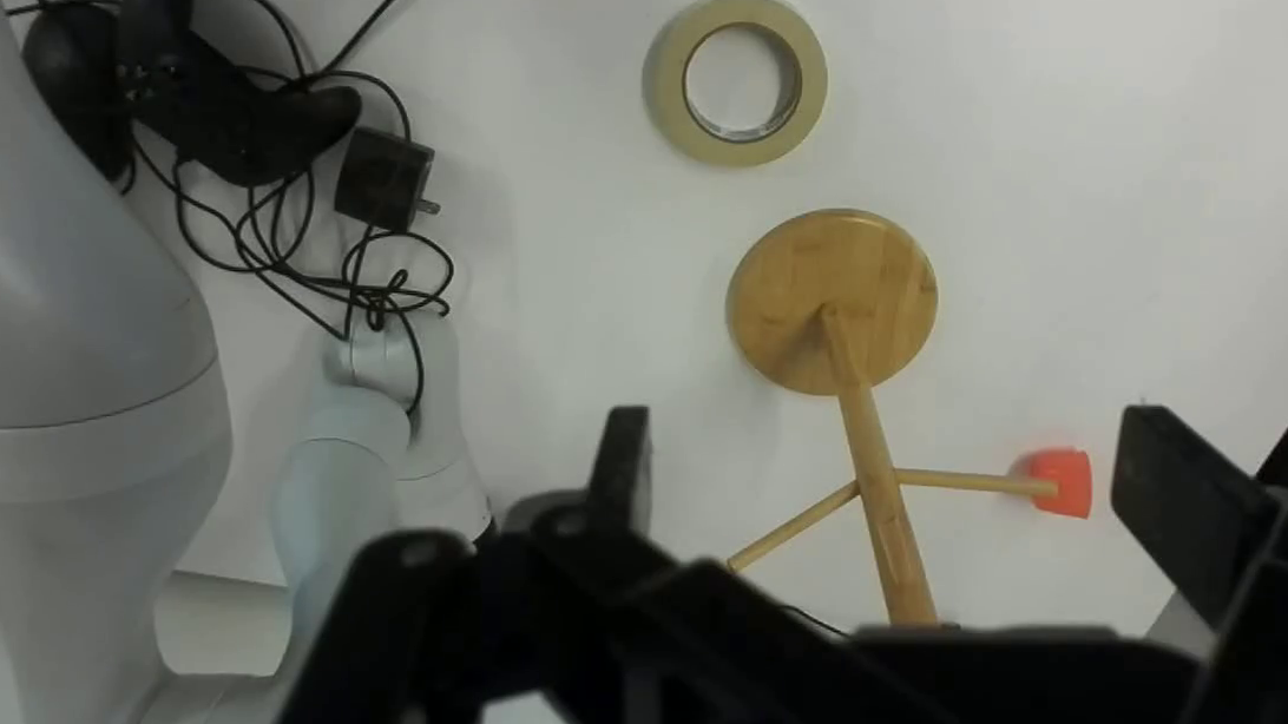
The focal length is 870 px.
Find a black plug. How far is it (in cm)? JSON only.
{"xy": [386, 166], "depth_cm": 59.3}
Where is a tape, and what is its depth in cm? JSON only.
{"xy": [753, 11], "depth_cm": 57.1}
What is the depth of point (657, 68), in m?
0.593
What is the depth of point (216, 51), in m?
0.563
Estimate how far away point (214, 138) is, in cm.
56.4
